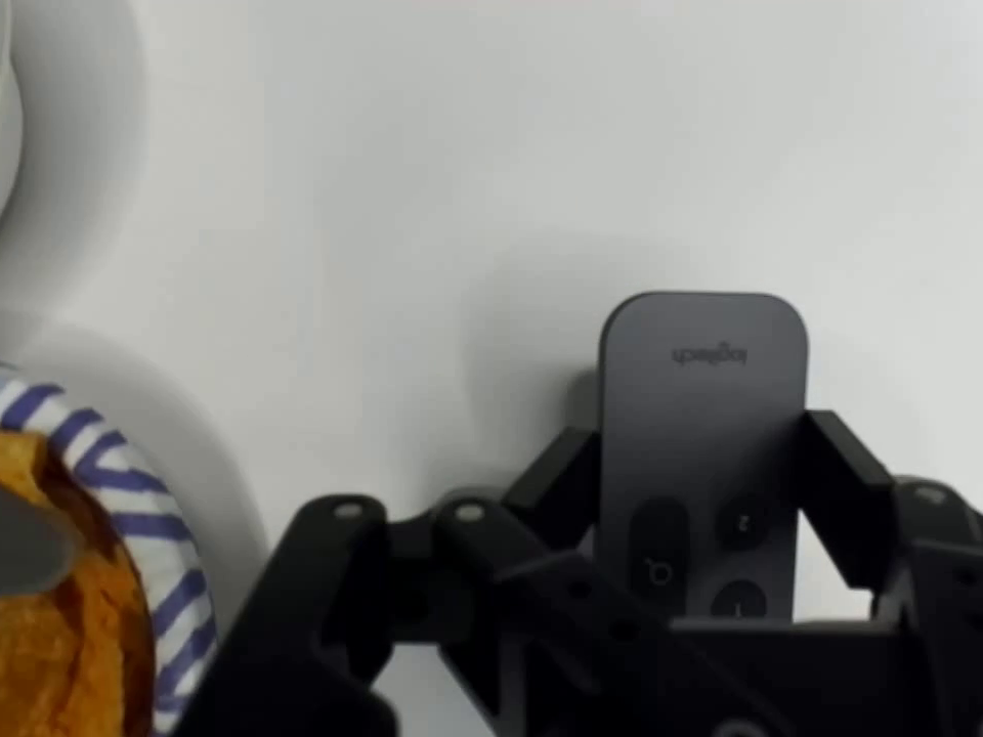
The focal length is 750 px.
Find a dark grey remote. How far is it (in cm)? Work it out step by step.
Position in the image: (703, 351)
Endpoints: (601, 453), (793, 457)
Size in the image = √((793 − 601)² + (457 − 453)²) = 192 px
Physical size ≈ 4.2 cm
Depth = focal length × physical size ÷ size in the image = 750 × 4.2 ÷ 192 = 16.4 cm
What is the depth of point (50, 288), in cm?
20.7
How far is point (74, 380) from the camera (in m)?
0.203
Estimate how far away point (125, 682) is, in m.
0.161
